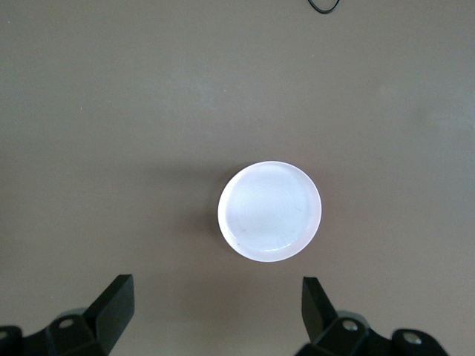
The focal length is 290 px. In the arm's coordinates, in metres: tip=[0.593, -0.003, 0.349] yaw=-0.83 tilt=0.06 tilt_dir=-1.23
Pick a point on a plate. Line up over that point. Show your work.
Plate: pixel (269, 207)
Spot straight below the gripper: (219, 185)
Offset right in the image ≈ 0.090 m
Offset up in the image ≈ -0.043 m
Image right, in the arm's axes = (cos(yaw), sin(yaw)) = (cos(-0.83), sin(-0.83)) = (0.675, -0.738)
Image up, in the arm's axes = (-sin(yaw), cos(yaw)) = (0.738, 0.675)
Move = offset right · image right + offset up · image up = 0.090 · (0.675, -0.738) + (-0.043) · (0.738, 0.675) = (0.029, -0.095) m
New position = tip + move = (0.593, -0.003) + (0.029, -0.095) = (0.622, -0.098) m
Distance to move = √(0.029² + (-0.095)²) = 0.099 m
Already lined up (within 0.02 m)? 0.099 ≥ 0.02, so no
